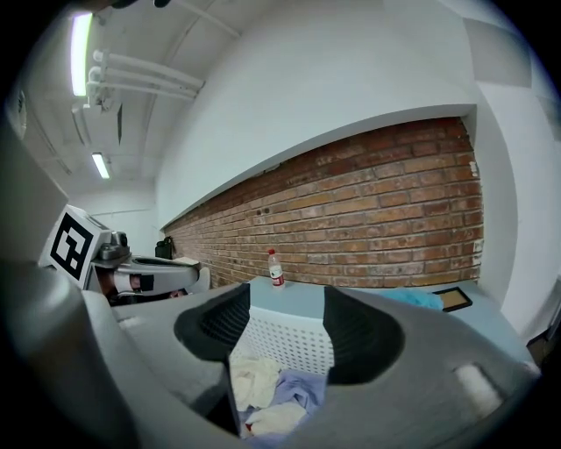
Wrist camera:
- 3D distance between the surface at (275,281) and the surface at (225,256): 0.69 metres
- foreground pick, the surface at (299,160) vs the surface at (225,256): the surface at (299,160)
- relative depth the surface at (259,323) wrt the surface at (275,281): -0.42 metres
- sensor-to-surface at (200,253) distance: 1.52 metres
